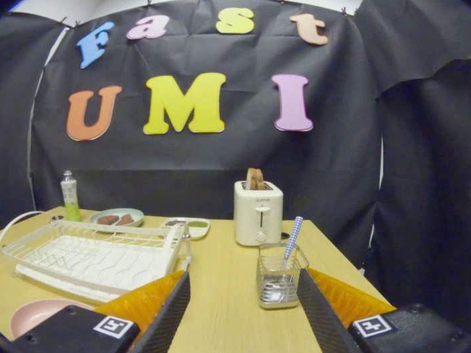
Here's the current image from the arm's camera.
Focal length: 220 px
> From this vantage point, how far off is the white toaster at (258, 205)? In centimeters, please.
It's roughly 53.7 cm from the lens.
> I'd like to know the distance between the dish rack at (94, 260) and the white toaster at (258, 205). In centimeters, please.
43.2 cm
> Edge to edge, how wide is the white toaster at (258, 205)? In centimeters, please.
Just about 12.5 cm.
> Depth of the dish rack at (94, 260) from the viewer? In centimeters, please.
Roughly 37.7 cm.
